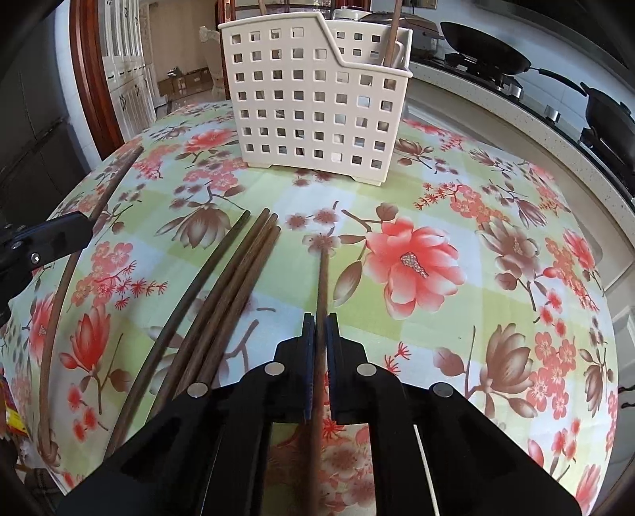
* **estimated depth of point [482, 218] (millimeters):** 193
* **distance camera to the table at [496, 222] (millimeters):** 192
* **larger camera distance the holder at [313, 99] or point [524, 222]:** point [524, 222]
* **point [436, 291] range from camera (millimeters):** 146
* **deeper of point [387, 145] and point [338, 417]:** point [387, 145]
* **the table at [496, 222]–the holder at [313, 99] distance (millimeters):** 199
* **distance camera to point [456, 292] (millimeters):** 146
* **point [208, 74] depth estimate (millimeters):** 3736
